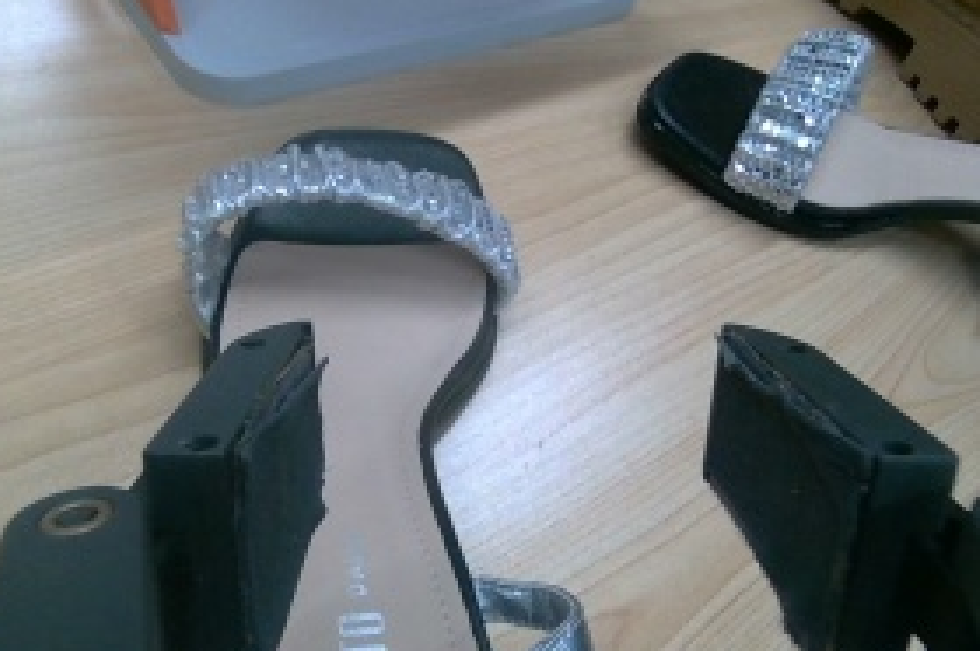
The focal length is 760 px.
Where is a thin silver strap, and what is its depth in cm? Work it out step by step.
Pixel: (810, 89)
Opposite edges: (765, 91), (827, 130)
Size in the image = √((827 − 765)² + (130 − 91)²) = 73 px
True size ≈ 2.9 cm
Depth = focal length × true size / size in the image = 760 × 2.9 / 73 = 30.2 cm
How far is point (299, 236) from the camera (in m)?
0.231
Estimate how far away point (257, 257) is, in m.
0.223
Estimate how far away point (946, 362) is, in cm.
29.9
